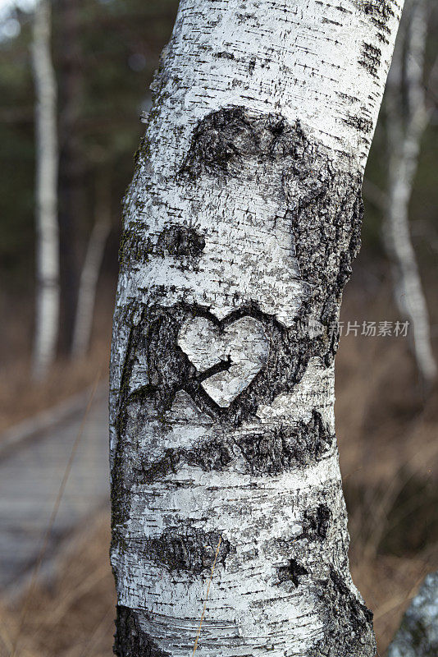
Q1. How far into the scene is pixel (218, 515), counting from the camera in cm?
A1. 86.9

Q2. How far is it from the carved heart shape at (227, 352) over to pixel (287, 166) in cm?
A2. 21.6

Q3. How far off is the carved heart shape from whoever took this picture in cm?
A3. 87.8

